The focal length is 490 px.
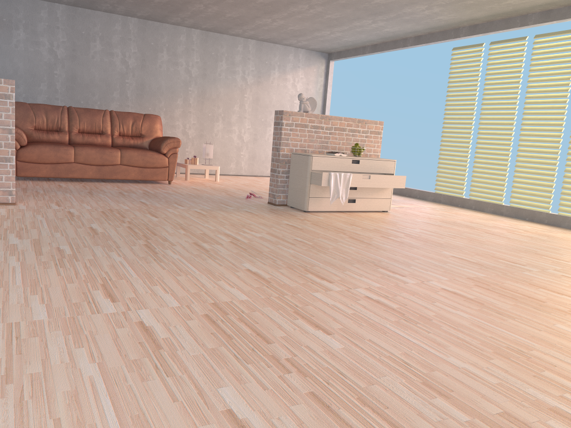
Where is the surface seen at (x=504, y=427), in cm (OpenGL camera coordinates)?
(61, -60, -138)

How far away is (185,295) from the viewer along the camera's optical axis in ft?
7.48

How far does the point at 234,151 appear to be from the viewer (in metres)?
9.11

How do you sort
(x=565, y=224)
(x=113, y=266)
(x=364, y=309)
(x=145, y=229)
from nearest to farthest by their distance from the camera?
1. (x=364, y=309)
2. (x=113, y=266)
3. (x=145, y=229)
4. (x=565, y=224)

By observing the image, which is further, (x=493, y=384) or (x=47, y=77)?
(x=47, y=77)

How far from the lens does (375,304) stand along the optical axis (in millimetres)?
2379

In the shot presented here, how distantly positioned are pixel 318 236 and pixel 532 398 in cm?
250

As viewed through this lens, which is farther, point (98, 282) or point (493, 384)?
point (98, 282)

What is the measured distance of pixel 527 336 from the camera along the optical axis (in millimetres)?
2102

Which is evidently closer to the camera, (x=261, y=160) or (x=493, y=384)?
(x=493, y=384)

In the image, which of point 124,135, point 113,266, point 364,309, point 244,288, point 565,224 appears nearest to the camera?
point 364,309

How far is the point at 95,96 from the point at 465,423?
7721mm

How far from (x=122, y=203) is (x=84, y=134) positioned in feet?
8.11

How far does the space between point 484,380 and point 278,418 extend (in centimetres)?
76

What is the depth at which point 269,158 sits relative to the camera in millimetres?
9482

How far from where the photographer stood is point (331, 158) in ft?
17.2

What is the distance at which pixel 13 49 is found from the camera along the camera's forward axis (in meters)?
7.18

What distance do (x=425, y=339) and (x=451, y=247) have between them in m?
2.11

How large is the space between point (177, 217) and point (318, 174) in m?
1.53

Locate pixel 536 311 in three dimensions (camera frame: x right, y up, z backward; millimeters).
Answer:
(1250, -485, -2466)

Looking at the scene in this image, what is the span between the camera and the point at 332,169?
5.27 m

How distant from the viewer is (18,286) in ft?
7.32

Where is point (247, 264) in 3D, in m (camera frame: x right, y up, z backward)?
(-0.22, -0.30, -2.92)
